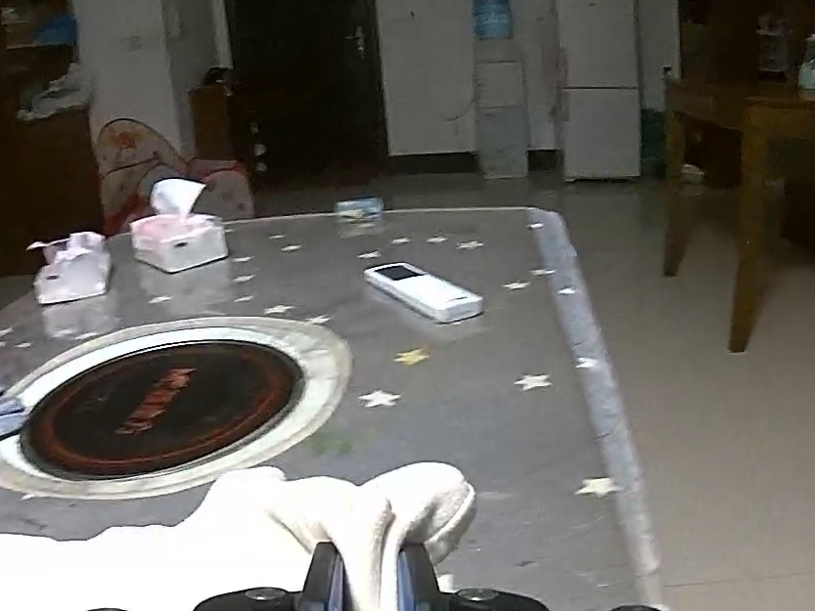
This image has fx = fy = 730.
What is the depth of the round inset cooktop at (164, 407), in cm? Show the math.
Physical size ≈ 22.9 cm
Endpoints: (23, 440), (302, 376)
Apparent size = sqrt((302 - 23)^2 + (440 - 376)^2) = 286 px
Depth = focal length * physical size / apparent size = 730 * 22.9 / 286 = 58.5 cm
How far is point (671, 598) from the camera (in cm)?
119.7
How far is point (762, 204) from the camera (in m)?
1.846
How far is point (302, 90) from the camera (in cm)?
462.9
